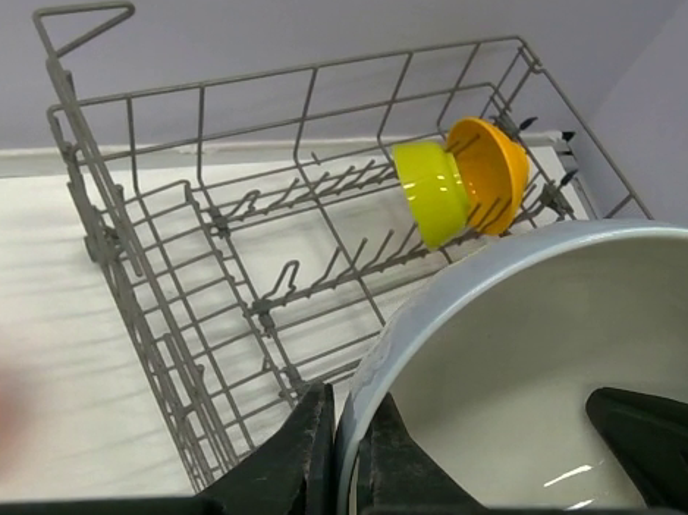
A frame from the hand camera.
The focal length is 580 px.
If a spotlight crossed the photo starting at the left edge, would it light the dish rack at (216, 173) after or before lighting the centre?
before
Would the test x < width / 2 evaluate to true for the white bowl at (493, 360)?
no
